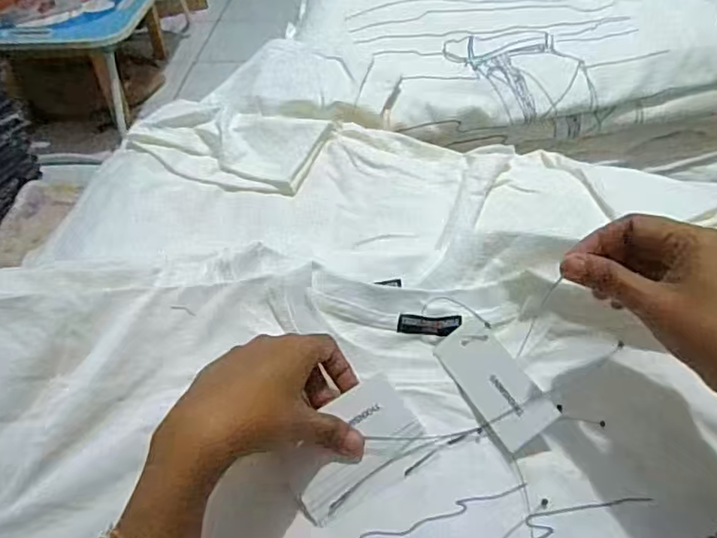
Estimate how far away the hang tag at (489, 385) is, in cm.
40.0
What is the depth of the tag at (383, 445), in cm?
38.6
